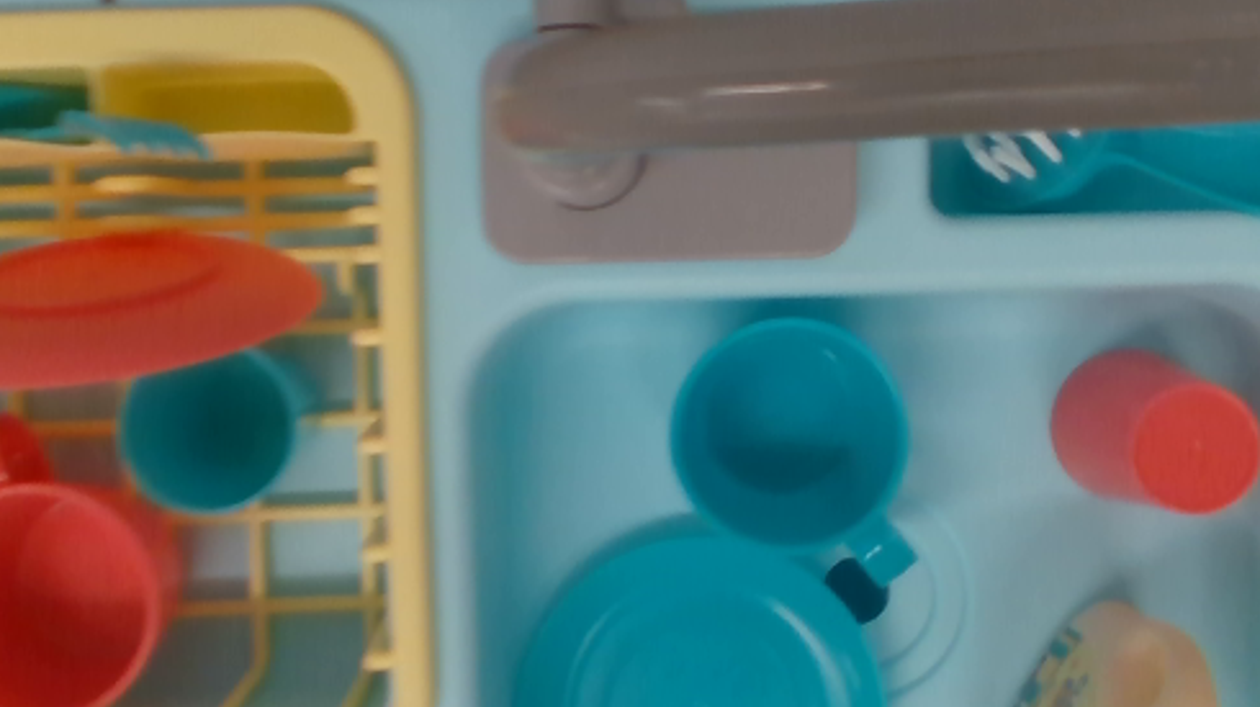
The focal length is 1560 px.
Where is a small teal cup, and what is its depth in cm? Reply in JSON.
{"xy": [790, 417], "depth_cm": 42.0}
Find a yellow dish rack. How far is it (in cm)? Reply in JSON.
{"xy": [286, 687], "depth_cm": 40.4}
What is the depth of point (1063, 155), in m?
0.364
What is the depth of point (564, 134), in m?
0.221
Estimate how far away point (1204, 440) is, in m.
0.365
